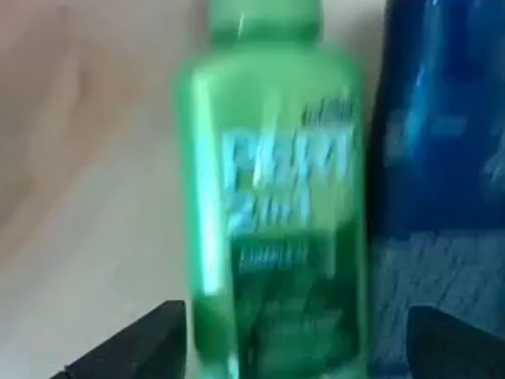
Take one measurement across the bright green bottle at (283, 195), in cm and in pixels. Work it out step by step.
Actual size ≈ 3.4 cm
Opposite edges: (184, 202), (362, 190)
Size in the image = √((362 - 184)² + (202 - 190)²) = 178 px
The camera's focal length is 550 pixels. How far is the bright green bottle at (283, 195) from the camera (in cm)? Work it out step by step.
Depth = focal length × actual size / size in the image = 550 × 3.4 / 178 = 10.5 cm
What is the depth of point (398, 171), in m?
0.11
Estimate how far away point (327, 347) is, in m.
0.10
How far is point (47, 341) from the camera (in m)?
0.12
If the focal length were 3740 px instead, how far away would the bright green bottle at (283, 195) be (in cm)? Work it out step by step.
Depth = focal length × actual size / size in the image = 3740 × 3.4 / 178 = 71.4 cm
